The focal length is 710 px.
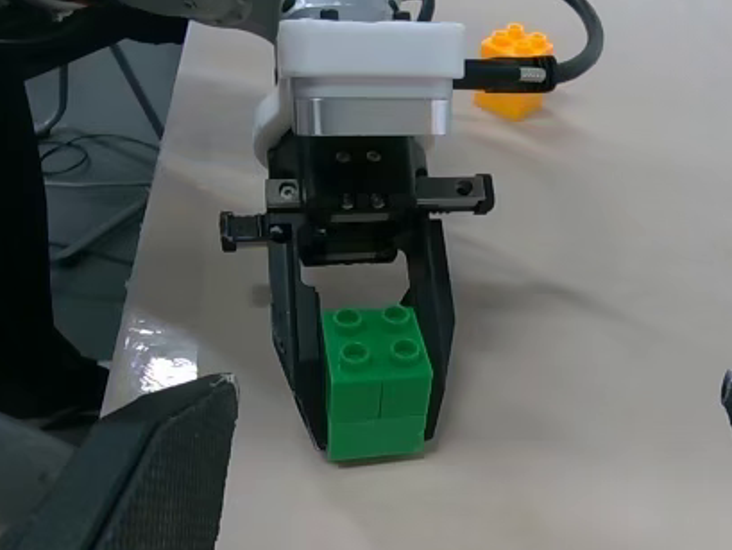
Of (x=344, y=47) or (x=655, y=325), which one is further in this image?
(x=655, y=325)

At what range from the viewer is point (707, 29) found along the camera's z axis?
1.752 feet

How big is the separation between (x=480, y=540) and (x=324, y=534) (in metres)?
0.047

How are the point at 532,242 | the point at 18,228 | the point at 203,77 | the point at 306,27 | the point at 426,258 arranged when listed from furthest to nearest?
the point at 18,228 → the point at 203,77 → the point at 532,242 → the point at 426,258 → the point at 306,27

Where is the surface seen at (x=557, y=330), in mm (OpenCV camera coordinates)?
(76, 22, 277)

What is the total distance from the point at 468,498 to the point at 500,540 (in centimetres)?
1.7

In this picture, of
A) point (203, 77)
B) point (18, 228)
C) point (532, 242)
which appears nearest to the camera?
point (532, 242)

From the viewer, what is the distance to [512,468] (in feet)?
0.750

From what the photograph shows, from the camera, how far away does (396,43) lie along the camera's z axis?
19.4 centimetres

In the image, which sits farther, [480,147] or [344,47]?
[480,147]

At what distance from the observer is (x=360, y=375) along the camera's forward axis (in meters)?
0.200

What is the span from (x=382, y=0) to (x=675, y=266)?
0.577 feet

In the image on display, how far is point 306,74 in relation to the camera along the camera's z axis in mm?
194

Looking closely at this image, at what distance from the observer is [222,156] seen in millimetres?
359

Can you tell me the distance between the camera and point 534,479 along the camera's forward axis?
226 millimetres

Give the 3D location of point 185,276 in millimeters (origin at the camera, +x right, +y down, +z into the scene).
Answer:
(-73, 1, 293)

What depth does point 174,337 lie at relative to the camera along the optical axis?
267 millimetres

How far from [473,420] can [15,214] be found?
78.5 cm

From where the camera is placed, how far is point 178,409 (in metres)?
0.082

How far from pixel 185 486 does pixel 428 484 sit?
0.155 m

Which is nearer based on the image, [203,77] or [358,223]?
[358,223]

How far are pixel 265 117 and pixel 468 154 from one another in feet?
0.534

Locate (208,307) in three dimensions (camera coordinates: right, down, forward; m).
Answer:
(-0.061, 0.013, 0.280)
